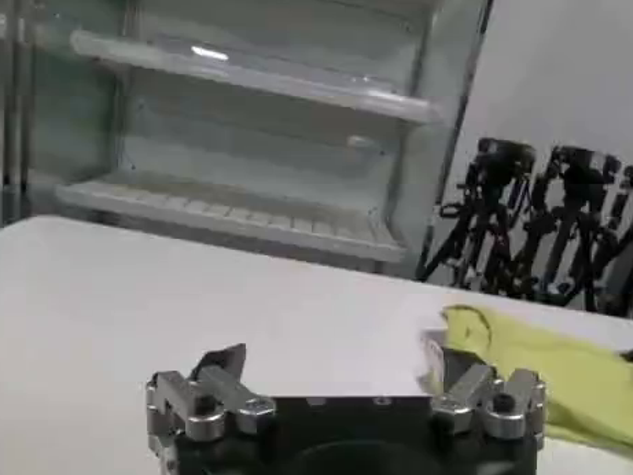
<question>closest to cam between pixel (3, 257) and pixel (378, 224)?</question>
<answer>pixel (3, 257)</answer>
<question>Camera distance of pixel (181, 24) (metres)?</question>
<answer>1.41</answer>
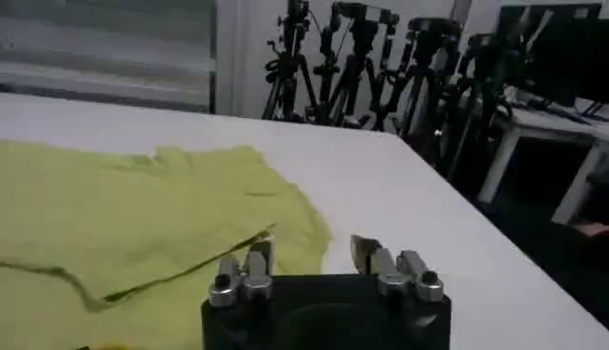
<question>closest to cam between pixel (25, 211) and pixel (74, 267)?</question>
<answer>pixel (74, 267)</answer>
<question>Camera distance of pixel (343, 182) (metres)?</question>
<answer>0.47</answer>
